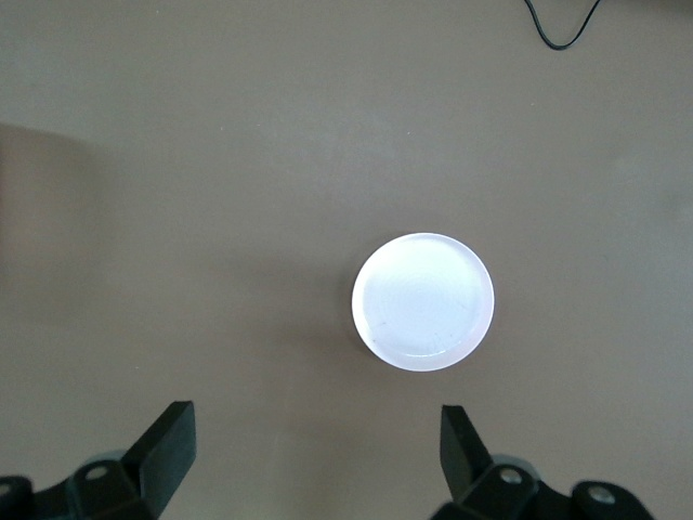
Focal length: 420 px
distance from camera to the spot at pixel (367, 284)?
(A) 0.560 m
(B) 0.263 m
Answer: A
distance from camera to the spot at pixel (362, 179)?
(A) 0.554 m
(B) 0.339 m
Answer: A
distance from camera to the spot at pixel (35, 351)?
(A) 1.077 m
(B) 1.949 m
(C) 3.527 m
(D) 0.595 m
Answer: D
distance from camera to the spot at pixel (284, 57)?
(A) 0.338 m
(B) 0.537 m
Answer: B
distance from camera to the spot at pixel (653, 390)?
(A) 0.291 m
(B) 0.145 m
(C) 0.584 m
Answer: C
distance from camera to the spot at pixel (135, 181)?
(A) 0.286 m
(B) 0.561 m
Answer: B
